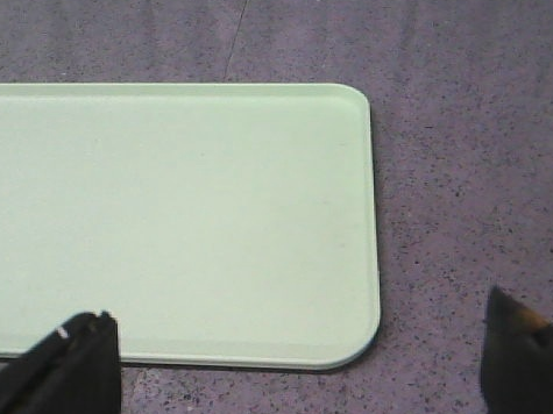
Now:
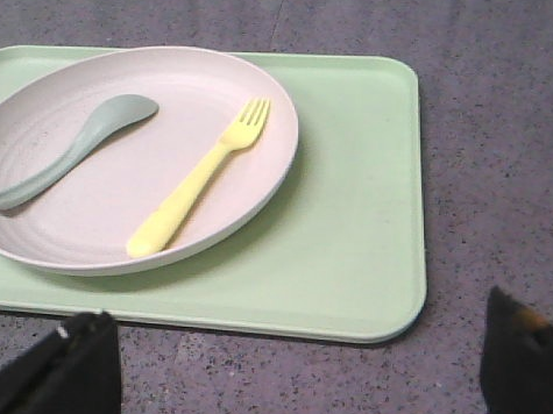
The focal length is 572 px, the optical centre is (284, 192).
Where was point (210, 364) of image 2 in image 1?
[167, 400]
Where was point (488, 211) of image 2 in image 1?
[440, 230]
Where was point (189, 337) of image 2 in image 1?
[146, 374]
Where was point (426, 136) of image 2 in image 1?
[379, 159]
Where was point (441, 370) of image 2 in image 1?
[398, 392]
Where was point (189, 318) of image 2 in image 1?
[145, 353]
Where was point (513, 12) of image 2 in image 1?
[460, 35]
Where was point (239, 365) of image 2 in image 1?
[197, 399]
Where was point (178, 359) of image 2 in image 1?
[135, 397]
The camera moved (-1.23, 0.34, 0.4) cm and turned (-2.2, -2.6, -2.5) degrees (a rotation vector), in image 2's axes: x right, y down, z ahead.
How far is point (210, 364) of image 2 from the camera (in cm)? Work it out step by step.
In image 1: (167, 400)
Lens distortion: small
Without the rotation = (167, 400) rotated by (2.2, 2.6, 2.5) degrees = (187, 369)
Parallax in x = 187 − 210 = -23 px
Pixels from centre = 187 − 284 = -97 px
Depth = (focal length × move right − pixels from centre × move ahead) / parallax = (572 × (-1.23) − (-97) × 0.4) / (-23) = (-703.56 − (-38.8)) / (-23) = -664.76 / (-23) = 28.9 cm
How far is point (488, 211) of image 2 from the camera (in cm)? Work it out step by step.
In image 1: (440, 230)
Lens distortion: small
Without the rotation = (440, 230) rotated by (2.2, 2.6, 2.5) degrees = (467, 216)
Parallax in x = 467 − 488 = -21 px
Pixels from centre = 467 − 284 = 183 px
Depth = (focal length × move right − pixels from centre × move ahead) / parallax = (572 × (-1.23) − 183 × 0.4) / (-21) = (-703.56 − 73.2) / (-21) = -776.76 / (-21) = 37.0 cm
